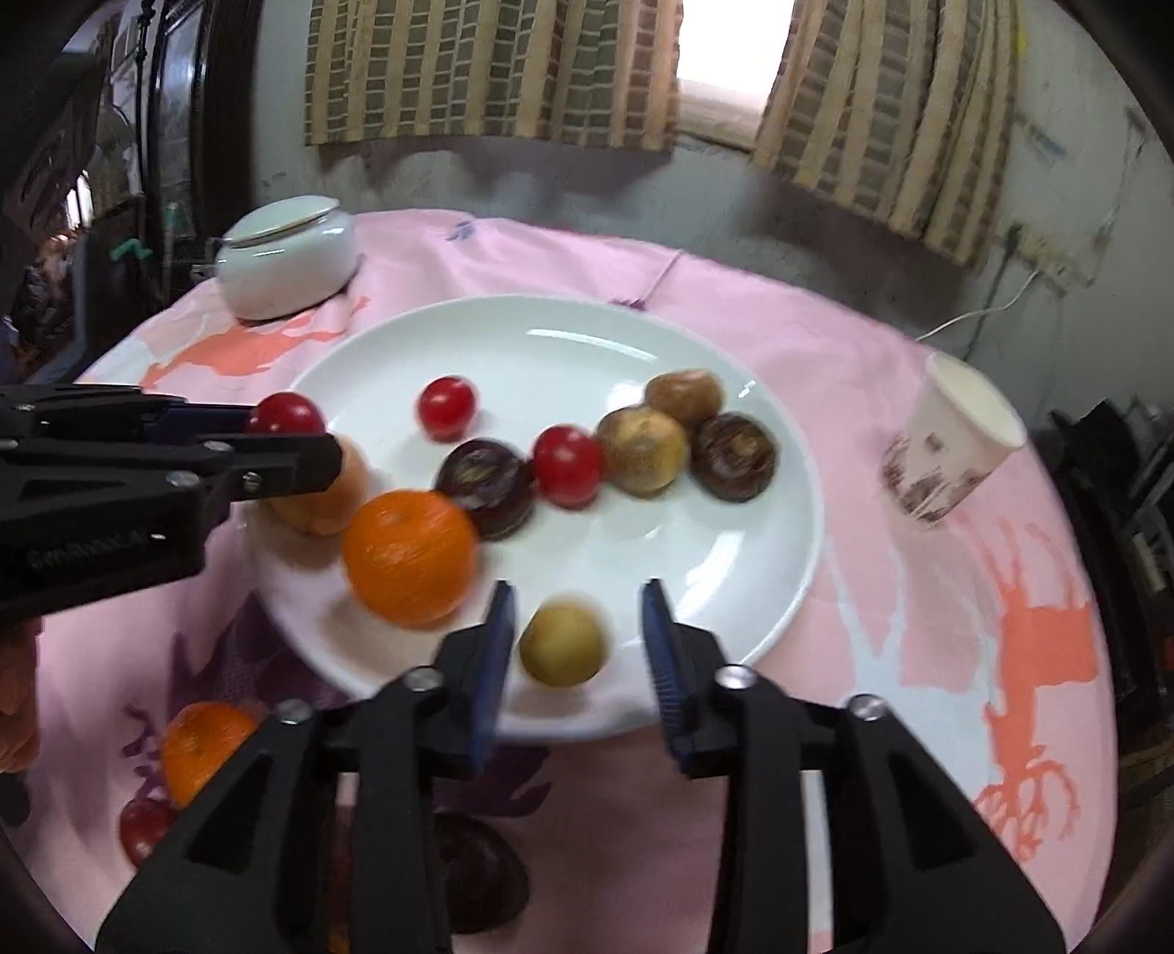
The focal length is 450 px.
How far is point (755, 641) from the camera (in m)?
0.129
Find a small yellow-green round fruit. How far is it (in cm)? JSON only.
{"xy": [564, 643], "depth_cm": 10.3}
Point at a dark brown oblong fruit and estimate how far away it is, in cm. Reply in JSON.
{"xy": [731, 455], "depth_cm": 19.6}
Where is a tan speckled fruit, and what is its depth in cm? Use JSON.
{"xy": [320, 514], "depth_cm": 14.9}
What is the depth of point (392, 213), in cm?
46.4
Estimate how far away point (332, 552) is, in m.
0.158
